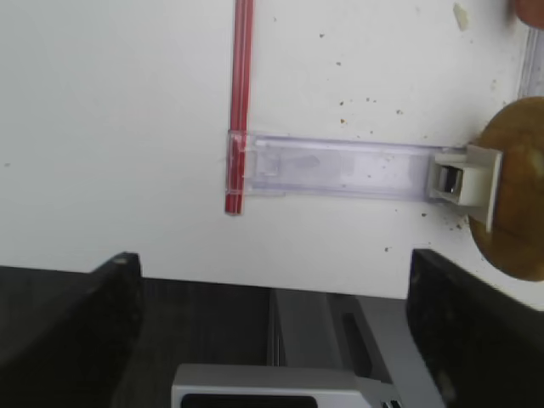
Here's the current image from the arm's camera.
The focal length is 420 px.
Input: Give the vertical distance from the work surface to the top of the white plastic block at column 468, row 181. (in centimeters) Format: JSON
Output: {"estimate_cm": 5.5}
